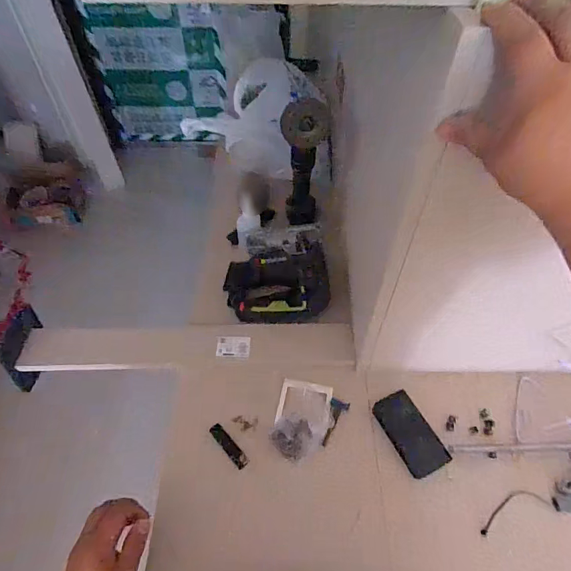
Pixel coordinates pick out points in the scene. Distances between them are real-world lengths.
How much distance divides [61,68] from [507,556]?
3.261ft

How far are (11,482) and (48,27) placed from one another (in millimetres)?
651

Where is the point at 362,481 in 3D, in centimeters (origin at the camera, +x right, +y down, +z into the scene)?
(12.2, 31.0, 64.1)

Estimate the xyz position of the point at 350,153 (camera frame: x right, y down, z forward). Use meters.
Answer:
(0.165, -0.338, 1.037)

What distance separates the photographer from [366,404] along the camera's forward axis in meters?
0.701

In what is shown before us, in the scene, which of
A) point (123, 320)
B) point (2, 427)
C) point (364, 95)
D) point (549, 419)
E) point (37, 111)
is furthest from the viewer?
point (364, 95)

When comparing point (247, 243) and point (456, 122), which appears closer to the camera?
point (456, 122)

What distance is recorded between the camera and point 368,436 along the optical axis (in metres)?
0.672

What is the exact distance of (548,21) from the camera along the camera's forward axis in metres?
0.280

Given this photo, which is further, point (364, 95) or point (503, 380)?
point (364, 95)

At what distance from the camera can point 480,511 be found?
60.9cm

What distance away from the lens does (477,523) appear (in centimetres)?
60.1

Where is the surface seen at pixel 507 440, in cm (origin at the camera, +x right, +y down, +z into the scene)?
(36.6, 25.6, 67.0)

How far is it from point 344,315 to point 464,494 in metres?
0.348

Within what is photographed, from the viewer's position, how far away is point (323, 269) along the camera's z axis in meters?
0.833

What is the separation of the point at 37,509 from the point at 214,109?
0.892m

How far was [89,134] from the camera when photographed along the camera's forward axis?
2.423 feet

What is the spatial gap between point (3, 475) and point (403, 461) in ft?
1.850

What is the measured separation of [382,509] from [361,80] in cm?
87.3

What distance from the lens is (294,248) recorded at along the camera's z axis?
0.854 m

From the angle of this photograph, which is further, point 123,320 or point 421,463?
point 123,320

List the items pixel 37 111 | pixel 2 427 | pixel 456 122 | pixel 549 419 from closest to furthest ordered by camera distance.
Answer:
pixel 456 122 < pixel 2 427 < pixel 37 111 < pixel 549 419

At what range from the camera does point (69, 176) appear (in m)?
0.691
